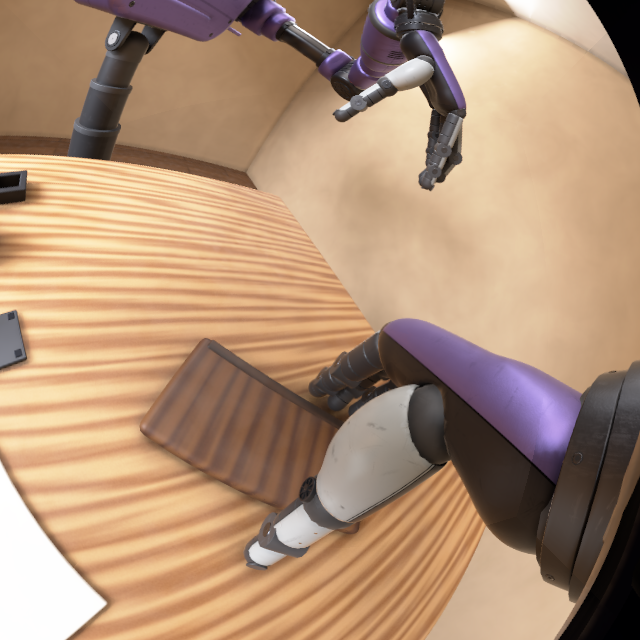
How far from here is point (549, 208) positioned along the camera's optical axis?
3.593 ft

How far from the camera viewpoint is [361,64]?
1.792 feet

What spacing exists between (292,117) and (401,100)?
3.821ft

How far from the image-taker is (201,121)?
2.039 metres

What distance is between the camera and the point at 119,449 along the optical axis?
0.605ft

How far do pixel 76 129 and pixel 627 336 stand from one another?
2.279 meters

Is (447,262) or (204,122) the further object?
(204,122)

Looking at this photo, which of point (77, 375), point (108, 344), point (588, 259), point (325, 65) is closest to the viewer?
point (77, 375)

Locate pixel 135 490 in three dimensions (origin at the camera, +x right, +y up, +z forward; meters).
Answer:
(-0.148, -0.137, 0.172)

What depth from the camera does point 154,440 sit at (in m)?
0.201

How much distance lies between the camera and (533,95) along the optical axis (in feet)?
3.255

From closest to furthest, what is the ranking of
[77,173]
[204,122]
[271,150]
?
1. [77,173]
2. [204,122]
3. [271,150]

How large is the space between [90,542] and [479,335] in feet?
5.497

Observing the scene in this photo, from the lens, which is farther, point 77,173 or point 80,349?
point 77,173

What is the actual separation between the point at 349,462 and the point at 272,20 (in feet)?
3.572

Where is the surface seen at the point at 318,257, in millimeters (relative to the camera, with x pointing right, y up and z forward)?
(-3, 134, 614)

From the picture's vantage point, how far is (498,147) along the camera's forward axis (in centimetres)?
122.3

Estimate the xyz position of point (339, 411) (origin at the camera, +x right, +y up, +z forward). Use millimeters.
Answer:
(25, -120, 367)

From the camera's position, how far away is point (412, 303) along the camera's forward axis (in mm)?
1696

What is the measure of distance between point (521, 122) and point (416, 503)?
1866mm

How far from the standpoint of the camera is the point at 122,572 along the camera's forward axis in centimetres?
11.9

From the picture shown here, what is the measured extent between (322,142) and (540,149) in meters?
1.640

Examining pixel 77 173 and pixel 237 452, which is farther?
pixel 77 173
